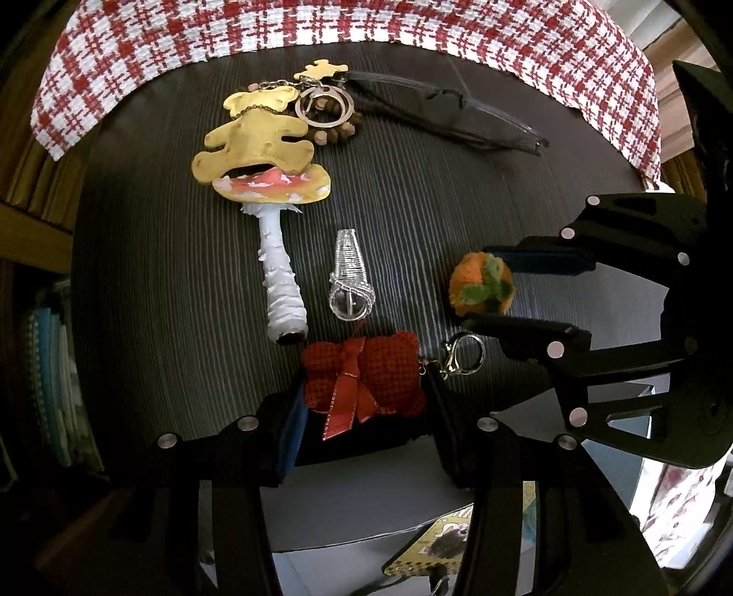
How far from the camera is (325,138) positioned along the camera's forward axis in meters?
0.131

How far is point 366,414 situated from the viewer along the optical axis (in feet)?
0.320

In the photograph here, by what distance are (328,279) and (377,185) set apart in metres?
0.057

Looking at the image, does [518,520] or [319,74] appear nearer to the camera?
[518,520]

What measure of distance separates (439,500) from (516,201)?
0.171 m

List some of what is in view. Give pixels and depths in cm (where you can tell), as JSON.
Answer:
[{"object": "ribbon bow", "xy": [345, 389], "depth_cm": 9.9}, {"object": "silver wire pendant", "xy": [350, 284]}, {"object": "patterned card", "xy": [435, 550]}, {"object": "red-and-white checked cloth", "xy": [366, 27]}, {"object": "wooden bead bracelet", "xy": [336, 125]}, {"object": "dark ribbed tray", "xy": [435, 193], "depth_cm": 14.7}]

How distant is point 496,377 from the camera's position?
14.3 cm

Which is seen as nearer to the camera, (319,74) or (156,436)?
(156,436)

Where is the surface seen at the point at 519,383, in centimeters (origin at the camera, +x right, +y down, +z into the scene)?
(9.2, 4.9, 14.6)

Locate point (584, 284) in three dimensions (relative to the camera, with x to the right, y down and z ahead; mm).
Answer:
(161, -13, 161)

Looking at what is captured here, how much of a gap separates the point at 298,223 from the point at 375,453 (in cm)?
12.2

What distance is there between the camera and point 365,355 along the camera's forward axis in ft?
0.352

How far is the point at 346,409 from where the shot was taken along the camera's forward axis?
9.5cm

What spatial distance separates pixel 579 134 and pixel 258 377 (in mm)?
339

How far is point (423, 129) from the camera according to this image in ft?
0.492

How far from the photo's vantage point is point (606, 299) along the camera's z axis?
0.165 meters

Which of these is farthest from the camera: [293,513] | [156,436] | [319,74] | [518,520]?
[319,74]

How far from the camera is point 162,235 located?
0.399 ft
